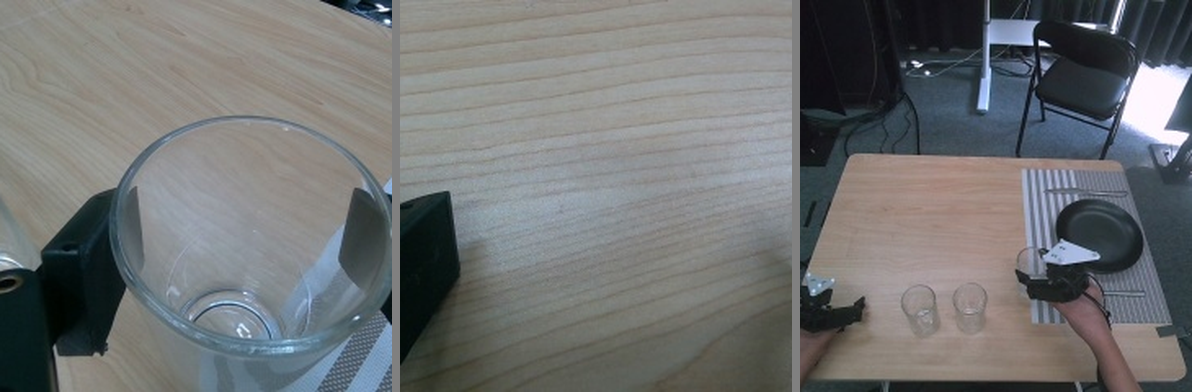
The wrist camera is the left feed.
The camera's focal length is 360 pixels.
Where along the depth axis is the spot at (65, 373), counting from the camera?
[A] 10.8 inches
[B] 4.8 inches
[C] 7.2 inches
C
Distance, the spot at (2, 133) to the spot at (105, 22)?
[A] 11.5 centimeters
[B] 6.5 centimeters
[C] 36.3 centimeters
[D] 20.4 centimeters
D
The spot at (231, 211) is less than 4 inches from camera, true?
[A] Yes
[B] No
B
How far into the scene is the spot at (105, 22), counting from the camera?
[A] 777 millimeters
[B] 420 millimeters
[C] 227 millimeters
B
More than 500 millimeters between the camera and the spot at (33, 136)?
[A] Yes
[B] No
B
